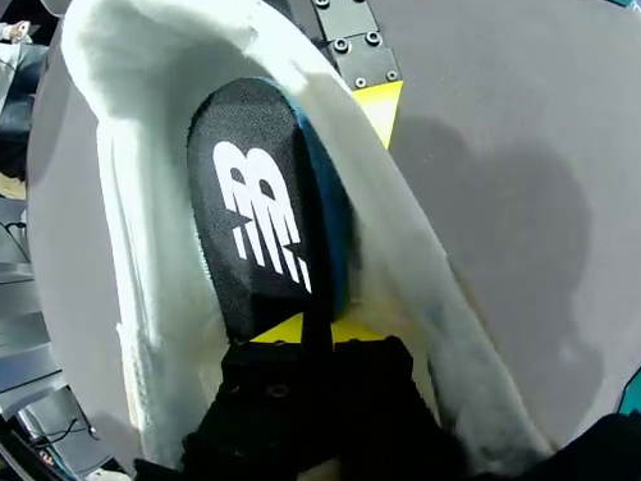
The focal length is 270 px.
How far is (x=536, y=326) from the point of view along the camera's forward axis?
120 millimetres

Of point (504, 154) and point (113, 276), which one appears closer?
point (504, 154)

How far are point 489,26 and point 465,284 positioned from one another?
17.0cm

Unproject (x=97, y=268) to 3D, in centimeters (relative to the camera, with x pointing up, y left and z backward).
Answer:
(-2.8, 18.3, -16.8)

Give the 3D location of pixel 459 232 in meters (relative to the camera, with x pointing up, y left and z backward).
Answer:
(0.003, -0.071, -0.127)

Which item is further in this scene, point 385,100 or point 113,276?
point 113,276

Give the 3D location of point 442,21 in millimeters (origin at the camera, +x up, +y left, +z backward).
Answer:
(138, -80, -118)

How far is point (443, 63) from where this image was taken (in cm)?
12.2

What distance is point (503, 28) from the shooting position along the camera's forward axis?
0.110 m

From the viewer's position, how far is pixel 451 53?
4.72 inches

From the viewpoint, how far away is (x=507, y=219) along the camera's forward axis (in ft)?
0.399

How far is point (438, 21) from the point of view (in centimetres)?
11.9

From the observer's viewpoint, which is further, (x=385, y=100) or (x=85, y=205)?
(x=85, y=205)

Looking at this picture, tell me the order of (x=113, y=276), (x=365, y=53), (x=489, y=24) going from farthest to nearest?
(x=113, y=276), (x=489, y=24), (x=365, y=53)

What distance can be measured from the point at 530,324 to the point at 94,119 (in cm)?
37.3

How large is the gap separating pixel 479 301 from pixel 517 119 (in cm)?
10.7

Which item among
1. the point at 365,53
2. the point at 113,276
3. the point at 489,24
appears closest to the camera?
the point at 365,53

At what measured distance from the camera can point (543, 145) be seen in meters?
0.114

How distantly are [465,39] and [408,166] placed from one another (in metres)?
0.100

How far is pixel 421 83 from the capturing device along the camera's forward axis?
0.125 meters

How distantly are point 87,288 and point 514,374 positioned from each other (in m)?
0.332

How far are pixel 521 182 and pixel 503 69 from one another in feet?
0.239

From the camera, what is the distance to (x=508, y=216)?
12.1 centimetres
